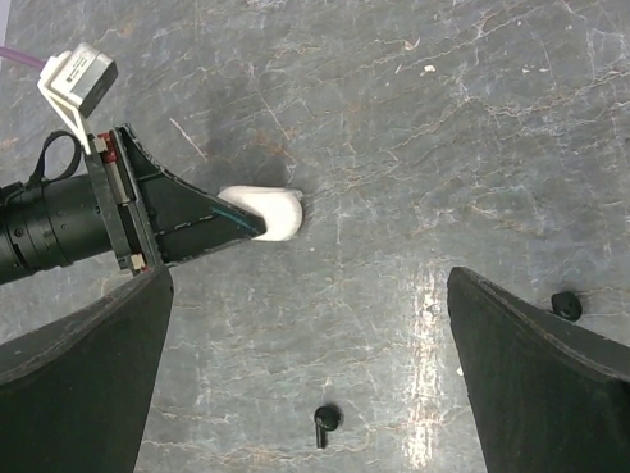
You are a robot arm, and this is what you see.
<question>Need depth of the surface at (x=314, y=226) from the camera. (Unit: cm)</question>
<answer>It's roughly 38.3 centimetres from the lens.</answer>
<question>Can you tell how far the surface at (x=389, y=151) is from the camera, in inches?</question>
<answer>Looks like 14.0 inches.</answer>
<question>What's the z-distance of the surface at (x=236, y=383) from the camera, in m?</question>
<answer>0.410 metres or so.</answer>
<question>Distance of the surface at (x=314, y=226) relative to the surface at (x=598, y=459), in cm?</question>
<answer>Estimated: 31.6 centimetres.</answer>
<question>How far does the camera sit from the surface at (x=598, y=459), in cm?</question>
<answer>Roughly 7.3 centimetres from the viewpoint.</answer>
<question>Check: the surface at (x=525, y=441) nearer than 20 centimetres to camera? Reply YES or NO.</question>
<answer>YES</answer>
